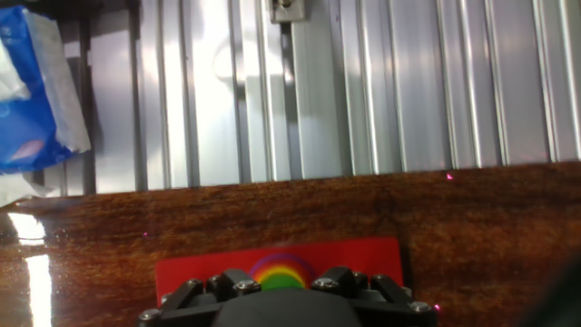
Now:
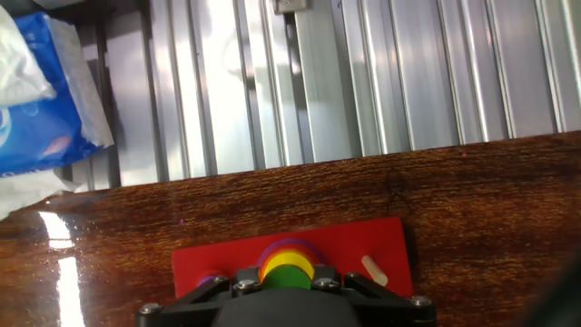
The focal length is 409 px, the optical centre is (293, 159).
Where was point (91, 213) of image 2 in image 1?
[62, 220]
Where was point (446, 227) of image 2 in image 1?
[434, 251]
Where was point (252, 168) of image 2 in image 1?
[237, 181]
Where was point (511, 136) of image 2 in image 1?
[504, 161]
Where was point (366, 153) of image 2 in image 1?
[356, 171]
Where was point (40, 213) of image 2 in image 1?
[10, 216]
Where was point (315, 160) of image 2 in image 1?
[303, 176]
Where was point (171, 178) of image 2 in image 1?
[149, 187]
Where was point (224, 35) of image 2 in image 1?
[216, 41]
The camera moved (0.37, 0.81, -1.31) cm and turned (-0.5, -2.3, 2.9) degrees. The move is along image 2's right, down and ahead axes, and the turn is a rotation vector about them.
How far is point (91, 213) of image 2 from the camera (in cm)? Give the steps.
Same point in image 1: (62, 220)
Lens distortion: small
With the camera's turn undone = (62, 220) rotated by (0.5, 2.3, -2.9) degrees = (87, 226)
Parallax in y = 226 - 213 = 13 px
Pixels from centre = 226 - 159 = 67 px
Depth = (focal length × move down - pixels from centre × move ahead) / parallax = (409 × 0.81 - 67 × (-1.31)) / 13 = (331.29 - (-87.77)) / 13 = 419.06 / 13 = 32.2 cm
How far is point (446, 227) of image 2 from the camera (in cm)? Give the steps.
Same point in image 1: (434, 251)
Lens distortion: small
With the camera's turn undone = (434, 251) rotated by (0.5, 2.3, -2.9) degrees = (457, 241)
Parallax in y = 241 - 227 = 14 px
Pixels from centre = 241 - 159 = 82 px
Depth = (focal length × move down - pixels from centre × move ahead) / parallax = (409 × 0.81 - 82 × (-1.31)) / 14 = (331.29 - (-107.42)) / 14 = 438.71 / 14 = 31.3 cm
